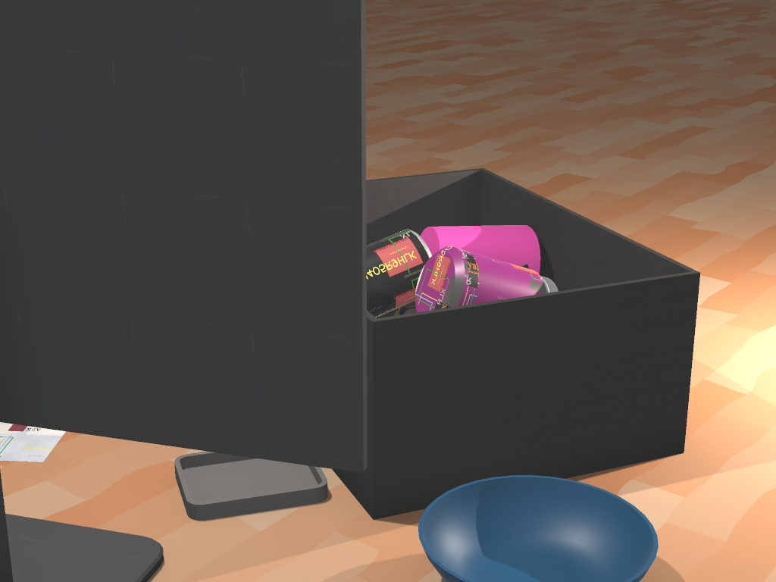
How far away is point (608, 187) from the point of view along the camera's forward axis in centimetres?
197.5

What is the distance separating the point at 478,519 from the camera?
3.106ft

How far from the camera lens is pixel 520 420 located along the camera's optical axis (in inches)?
39.94

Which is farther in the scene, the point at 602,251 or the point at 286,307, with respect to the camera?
the point at 602,251

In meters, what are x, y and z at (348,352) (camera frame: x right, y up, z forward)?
(-0.024, -0.037, 0.743)

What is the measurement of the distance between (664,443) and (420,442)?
242mm

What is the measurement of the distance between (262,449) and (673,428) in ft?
1.47

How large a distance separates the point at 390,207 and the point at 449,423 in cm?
41.7

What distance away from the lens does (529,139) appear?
2311mm

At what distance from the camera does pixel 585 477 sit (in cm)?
105.4

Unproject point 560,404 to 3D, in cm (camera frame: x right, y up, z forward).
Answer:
(14.4, -9.4, 102.5)

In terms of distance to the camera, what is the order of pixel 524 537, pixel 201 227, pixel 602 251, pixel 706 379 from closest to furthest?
pixel 201 227 < pixel 524 537 < pixel 602 251 < pixel 706 379

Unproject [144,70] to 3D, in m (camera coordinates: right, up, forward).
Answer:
(-0.143, 0.129, 0.721)

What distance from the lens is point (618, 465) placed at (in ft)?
3.52

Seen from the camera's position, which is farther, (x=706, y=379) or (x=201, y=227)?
(x=706, y=379)

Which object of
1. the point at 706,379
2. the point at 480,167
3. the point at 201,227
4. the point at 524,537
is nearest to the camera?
the point at 201,227

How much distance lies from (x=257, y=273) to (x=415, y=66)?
2430 millimetres

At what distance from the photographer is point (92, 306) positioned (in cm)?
78.5

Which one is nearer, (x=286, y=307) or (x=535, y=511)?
(x=286, y=307)

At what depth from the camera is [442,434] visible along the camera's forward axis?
3.240ft

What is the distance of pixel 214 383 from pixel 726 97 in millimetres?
2171

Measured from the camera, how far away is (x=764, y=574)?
91.2cm

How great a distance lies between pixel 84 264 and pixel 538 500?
402mm
